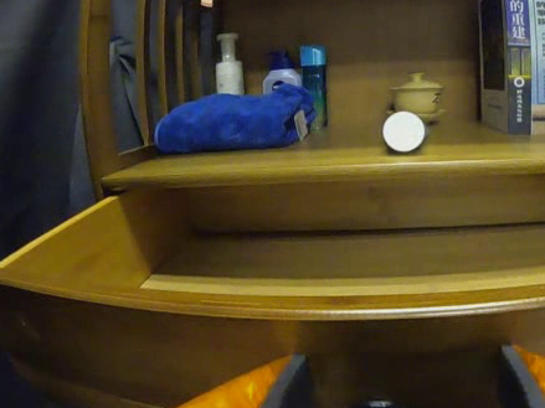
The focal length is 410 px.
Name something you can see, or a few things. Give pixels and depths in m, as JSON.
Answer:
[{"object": "wooden drawer", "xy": [389, 332], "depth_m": 0.137}, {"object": "countertop", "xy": [364, 161], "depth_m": 0.340}, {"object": "blue folded cloth", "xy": [234, 119], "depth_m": 0.460}, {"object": "lidded tea cup", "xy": [417, 97], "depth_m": 0.538}]

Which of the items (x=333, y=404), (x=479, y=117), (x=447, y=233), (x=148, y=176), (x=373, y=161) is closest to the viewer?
(x=333, y=404)

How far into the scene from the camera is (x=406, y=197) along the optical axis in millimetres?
460

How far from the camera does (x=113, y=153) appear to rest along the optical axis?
1.372 feet

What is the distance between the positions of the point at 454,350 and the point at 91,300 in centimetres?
16.0

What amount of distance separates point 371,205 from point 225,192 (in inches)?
7.17

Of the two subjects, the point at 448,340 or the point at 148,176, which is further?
the point at 148,176

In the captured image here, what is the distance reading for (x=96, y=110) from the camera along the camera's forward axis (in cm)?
38.5

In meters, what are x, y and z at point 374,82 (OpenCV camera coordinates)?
(0.163, -0.238, 0.646)

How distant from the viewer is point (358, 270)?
0.40m

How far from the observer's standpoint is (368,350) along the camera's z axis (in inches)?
5.58

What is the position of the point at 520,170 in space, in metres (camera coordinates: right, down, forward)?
(0.203, -0.033, 0.290)

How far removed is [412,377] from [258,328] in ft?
0.21

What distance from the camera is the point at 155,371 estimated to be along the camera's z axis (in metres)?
0.18

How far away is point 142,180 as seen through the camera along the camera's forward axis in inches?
15.40

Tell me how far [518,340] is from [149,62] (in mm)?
496

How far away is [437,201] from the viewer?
0.45m

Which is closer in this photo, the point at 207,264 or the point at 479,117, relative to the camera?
the point at 207,264
